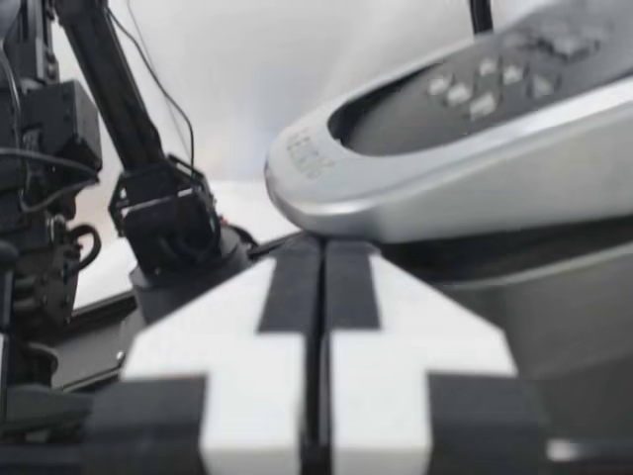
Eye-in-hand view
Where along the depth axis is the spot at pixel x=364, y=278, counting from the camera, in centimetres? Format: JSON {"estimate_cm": 8.7}
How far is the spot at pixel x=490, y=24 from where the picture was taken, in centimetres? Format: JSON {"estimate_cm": 75.2}
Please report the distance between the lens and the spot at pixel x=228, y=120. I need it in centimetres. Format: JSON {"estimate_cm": 93.2}
